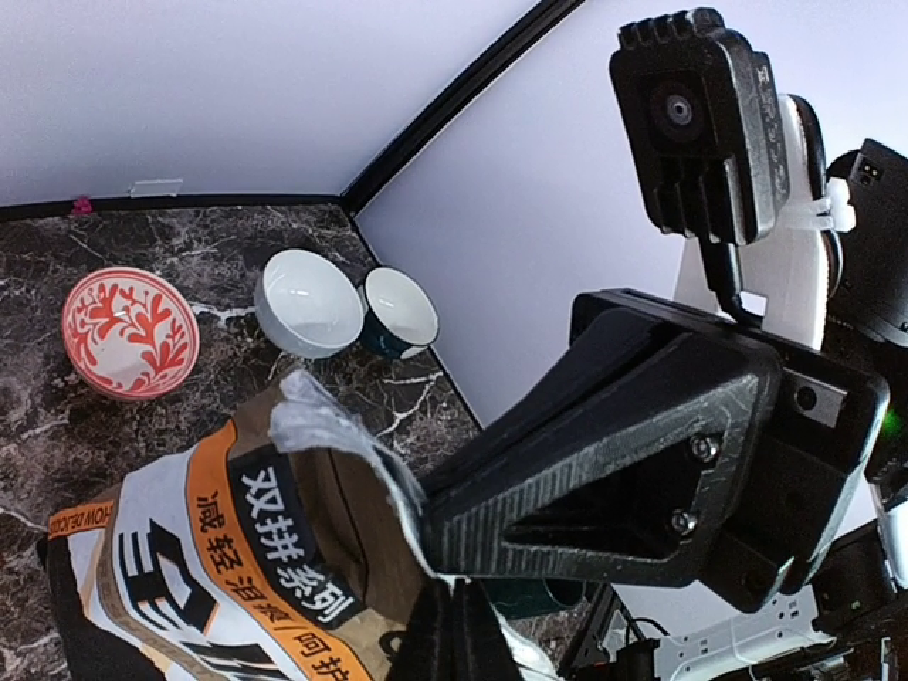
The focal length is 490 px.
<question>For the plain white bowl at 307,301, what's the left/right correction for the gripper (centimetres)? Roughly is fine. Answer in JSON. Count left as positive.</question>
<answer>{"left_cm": 15}</answer>
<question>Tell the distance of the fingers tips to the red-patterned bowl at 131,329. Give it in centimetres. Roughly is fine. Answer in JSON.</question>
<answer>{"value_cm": 38}</answer>
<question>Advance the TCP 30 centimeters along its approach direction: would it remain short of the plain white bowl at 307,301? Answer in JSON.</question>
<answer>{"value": true}</answer>
